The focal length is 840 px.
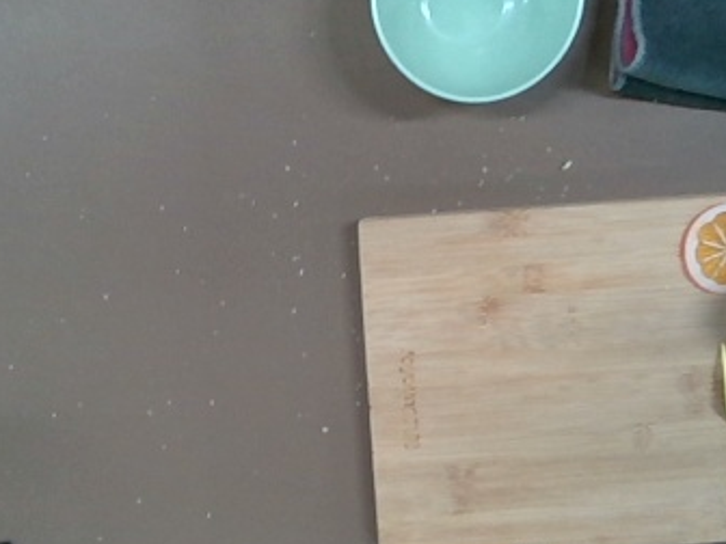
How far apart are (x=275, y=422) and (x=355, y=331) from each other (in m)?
0.084

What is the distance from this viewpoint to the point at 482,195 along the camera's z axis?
545 mm

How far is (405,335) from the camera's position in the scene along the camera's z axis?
54.7 cm

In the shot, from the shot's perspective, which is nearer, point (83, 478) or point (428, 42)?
point (428, 42)

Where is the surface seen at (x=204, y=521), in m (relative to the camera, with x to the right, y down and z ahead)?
(-0.111, 0.175, 0.582)

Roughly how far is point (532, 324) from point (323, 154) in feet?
0.572

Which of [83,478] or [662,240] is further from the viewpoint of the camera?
[83,478]

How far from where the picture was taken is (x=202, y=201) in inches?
21.30

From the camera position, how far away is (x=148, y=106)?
0.529 meters

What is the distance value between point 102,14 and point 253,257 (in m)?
0.182

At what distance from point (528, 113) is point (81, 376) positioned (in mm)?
344

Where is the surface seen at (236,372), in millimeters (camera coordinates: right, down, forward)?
(-86, 68, 562)

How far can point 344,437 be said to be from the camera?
0.572 metres

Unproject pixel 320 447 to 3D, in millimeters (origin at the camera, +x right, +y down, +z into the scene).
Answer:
(-29, 120, 573)

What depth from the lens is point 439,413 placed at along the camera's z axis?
557 mm

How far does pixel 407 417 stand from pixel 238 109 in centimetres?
23.0

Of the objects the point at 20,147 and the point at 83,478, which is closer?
the point at 20,147

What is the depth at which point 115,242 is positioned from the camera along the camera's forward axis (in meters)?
0.545

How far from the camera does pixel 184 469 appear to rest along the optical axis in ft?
1.884

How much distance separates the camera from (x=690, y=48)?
503mm

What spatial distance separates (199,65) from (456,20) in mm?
163
